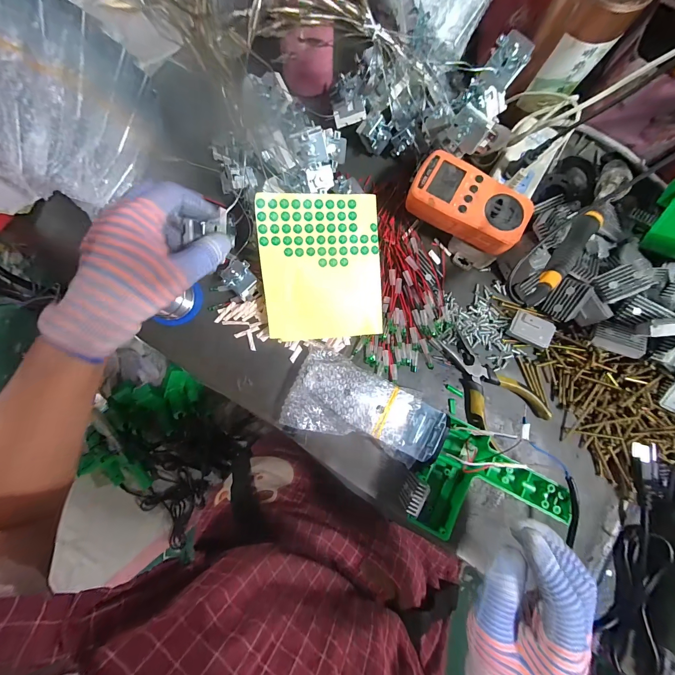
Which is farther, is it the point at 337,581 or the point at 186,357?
the point at 186,357

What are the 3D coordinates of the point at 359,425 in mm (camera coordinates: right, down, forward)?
(24, 96, 321)

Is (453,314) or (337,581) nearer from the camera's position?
(337,581)

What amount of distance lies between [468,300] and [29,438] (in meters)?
0.437

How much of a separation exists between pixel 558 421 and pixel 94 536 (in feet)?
4.549

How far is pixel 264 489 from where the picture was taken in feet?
1.378

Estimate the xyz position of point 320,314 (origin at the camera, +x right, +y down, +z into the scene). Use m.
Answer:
(-0.020, -0.027, 0.341)

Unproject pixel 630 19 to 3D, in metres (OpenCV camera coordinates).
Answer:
(0.291, -0.316, 0.291)

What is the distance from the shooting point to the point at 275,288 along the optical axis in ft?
1.057

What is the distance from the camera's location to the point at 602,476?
1.148ft

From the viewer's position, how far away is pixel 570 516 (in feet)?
0.986

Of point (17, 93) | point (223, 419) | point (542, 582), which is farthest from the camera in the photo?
point (223, 419)

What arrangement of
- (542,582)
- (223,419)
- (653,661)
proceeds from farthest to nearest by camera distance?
(223,419) → (653,661) → (542,582)

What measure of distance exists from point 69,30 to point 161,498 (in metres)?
1.217

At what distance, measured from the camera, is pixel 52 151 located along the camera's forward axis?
0.285 m

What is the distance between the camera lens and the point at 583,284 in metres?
0.322

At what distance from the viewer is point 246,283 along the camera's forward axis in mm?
330

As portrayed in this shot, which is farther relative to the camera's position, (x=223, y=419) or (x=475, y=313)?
(x=223, y=419)

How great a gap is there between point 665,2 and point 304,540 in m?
0.757

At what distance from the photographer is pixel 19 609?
166 mm

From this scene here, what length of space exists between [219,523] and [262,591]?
0.606ft

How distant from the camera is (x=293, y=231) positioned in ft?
1.019

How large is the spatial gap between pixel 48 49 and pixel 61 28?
0.022m
